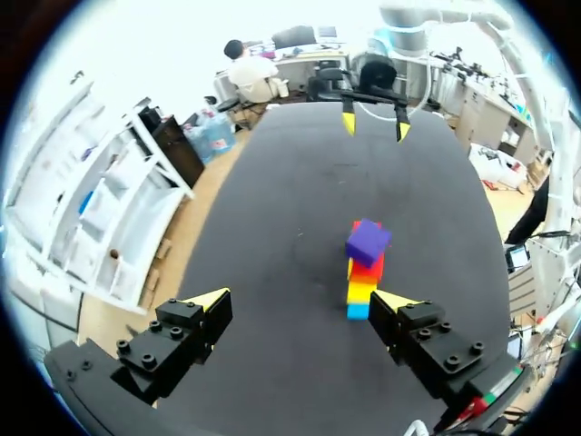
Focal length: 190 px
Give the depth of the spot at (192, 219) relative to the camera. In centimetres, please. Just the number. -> 144.9
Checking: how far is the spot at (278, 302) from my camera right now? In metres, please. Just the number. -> 0.281
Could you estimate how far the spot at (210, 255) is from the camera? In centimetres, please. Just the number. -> 34.6
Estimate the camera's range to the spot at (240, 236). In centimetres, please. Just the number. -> 35.9
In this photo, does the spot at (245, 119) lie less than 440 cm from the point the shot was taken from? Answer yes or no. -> yes
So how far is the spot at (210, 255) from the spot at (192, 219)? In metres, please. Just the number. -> 1.326
